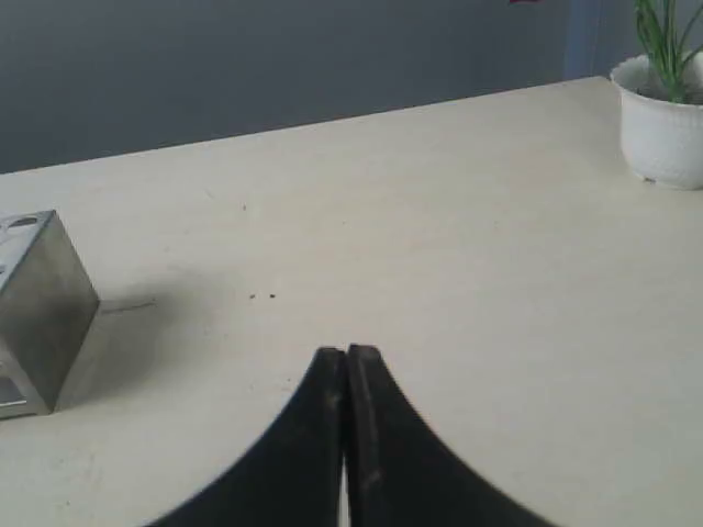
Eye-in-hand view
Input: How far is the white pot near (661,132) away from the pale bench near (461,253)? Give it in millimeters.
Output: approximately 184 mm
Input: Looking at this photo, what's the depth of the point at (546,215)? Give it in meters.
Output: approximately 0.446 m
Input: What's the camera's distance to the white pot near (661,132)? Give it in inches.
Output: approximately 16.9 in
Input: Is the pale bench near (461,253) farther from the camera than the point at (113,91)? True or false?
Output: false
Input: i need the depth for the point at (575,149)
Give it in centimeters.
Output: approximately 52.5 cm
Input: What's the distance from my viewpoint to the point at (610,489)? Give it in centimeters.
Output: approximately 26.2 cm
